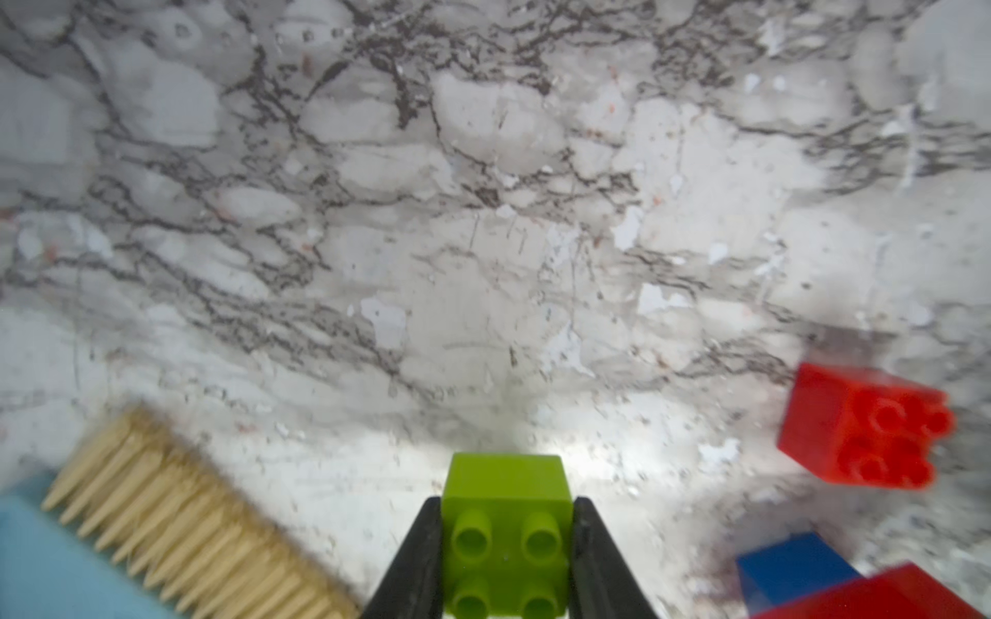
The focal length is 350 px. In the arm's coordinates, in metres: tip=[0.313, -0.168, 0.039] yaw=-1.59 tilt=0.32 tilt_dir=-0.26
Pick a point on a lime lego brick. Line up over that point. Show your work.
Lime lego brick: pixel (508, 537)
Where the gripper would land: (500, 512)
Offset right in the picture: about 0.001 m
Offset up in the picture: about 0.006 m (measured parallel to the ground, though from here the point appears below the landing spot)
Picture right, in the arm's axes = (cos(yaw), sin(yaw)) = (cos(-1.59), sin(-1.59)) = (-0.019, -1.000)
Picture up, in the arm's axes = (-sin(yaw), cos(yaw)) = (1.000, -0.019)
Move = offset right * picture right + offset up * picture up = 0.001 * (-0.019, -1.000) + 0.006 * (1.000, -0.019) = (0.006, -0.001) m
New position = tip + move = (0.313, -0.168) + (0.006, -0.001) = (0.319, -0.169) m
Length of the move = sqrt(0.006^2 + (-0.001)^2) = 0.006 m
Lined up already (within 0.02 m)? 0.006 < 0.02, so yes
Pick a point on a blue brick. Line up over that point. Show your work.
Blue brick: pixel (793, 567)
Where the gripper would land: (500, 512)
Offset right in the picture: about 0.106 m
Offset up in the picture: about -0.038 m
Picture right, in the arm's axes = (cos(yaw), sin(yaw)) = (cos(-1.59), sin(-1.59)) = (-0.019, -1.000)
Picture up, in the arm's axes = (-sin(yaw), cos(yaw)) = (1.000, -0.019)
Move = offset right * picture right + offset up * picture up = 0.106 * (-0.019, -1.000) + (-0.038) * (1.000, -0.019) = (-0.040, -0.105) m
New position = tip + move = (0.313, -0.168) + (-0.040, -0.105) = (0.273, -0.273) m
Length of the move = sqrt((-0.040)^2 + (-0.105)^2) = 0.112 m
Lined up already (within 0.02 m)? 0.112 >= 0.02, so no
